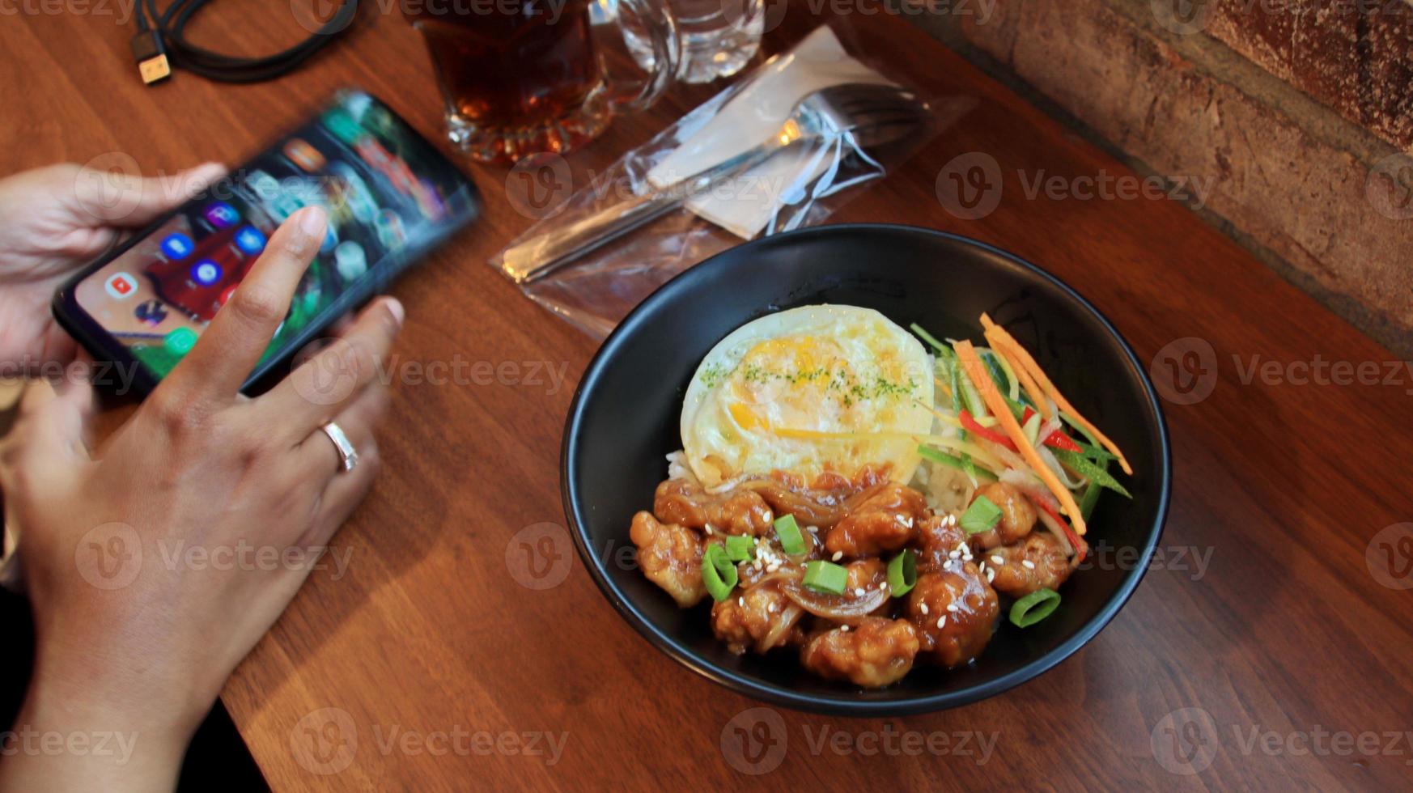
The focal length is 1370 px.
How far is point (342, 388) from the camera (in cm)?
48.5
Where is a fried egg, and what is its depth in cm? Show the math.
Position in the image: (808, 396)
Endpoints: (681, 418), (930, 376)
Size in pixels = √((930 − 681)² + (418 − 376)²) = 253 px
True size ≈ 8.7 cm
Distance from the camera = focal length × true size ÷ size in pixels = 1370 × 8.7 ÷ 253 = 47.1 cm
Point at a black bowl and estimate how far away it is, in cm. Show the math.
Position in the image: (905, 293)
Endpoints: (566, 429), (1168, 450)
Size in pixels = √((1168 − 566)² + (450 − 429)²) = 602 px
True size ≈ 20.1 cm
Distance from the camera = focal length × true size ÷ size in pixels = 1370 × 20.1 ÷ 602 = 45.7 cm
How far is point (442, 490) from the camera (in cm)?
48.7
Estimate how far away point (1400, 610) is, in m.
0.438
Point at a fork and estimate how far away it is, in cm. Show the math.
Position in the image: (803, 126)
Endpoints: (506, 270), (909, 92)
Size in pixels = √((909 − 506)² + (270 − 92)²) = 441 px
True size ≈ 17.9 cm
Distance from the camera = focal length × true size ÷ size in pixels = 1370 × 17.9 ÷ 441 = 55.6 cm
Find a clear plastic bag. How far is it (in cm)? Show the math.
Position in the image: (732, 197)
Endpoints: (520, 286), (969, 99)
Size in pixels = √((969 − 520)² + (286 − 99)²) = 486 px
True size ≈ 19.8 cm
Distance from the camera = focal length × true size ÷ size in pixels = 1370 × 19.8 ÷ 486 = 55.8 cm
